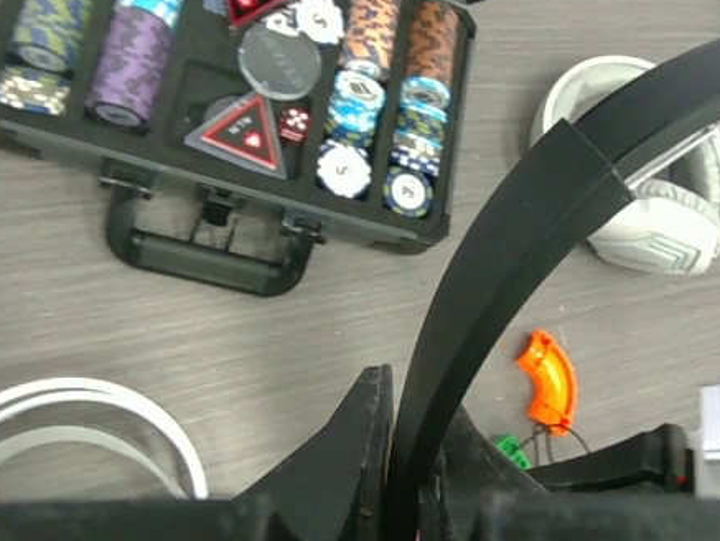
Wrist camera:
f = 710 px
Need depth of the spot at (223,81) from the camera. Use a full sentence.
From the lens, the spot at (223,81) is about 51.6 centimeters away.
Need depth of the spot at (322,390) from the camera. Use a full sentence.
From the lens, the spot at (322,390) is about 53.5 centimeters away.
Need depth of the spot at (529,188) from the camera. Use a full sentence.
From the lens, the spot at (529,188) is about 8.6 centimeters away.
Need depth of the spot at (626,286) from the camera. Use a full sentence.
From the lens, the spot at (626,286) is about 65.2 centimeters away.
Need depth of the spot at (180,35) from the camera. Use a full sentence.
From the lens, the spot at (180,35) is about 50.5 centimeters away.
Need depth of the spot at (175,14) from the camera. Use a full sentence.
From the lens, the spot at (175,14) is about 50.1 centimeters away.
